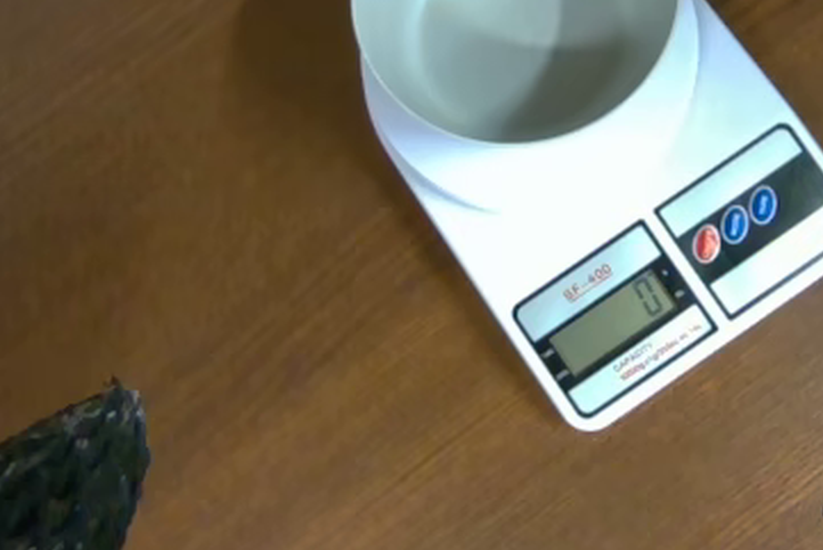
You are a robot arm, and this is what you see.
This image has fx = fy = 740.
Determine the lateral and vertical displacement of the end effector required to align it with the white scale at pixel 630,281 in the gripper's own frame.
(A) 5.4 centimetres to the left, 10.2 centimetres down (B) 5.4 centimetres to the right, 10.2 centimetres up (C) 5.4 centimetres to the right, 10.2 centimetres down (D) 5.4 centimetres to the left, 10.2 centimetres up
(C) 5.4 centimetres to the right, 10.2 centimetres down
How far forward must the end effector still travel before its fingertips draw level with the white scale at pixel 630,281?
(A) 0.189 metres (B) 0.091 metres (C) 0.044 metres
(A) 0.189 metres
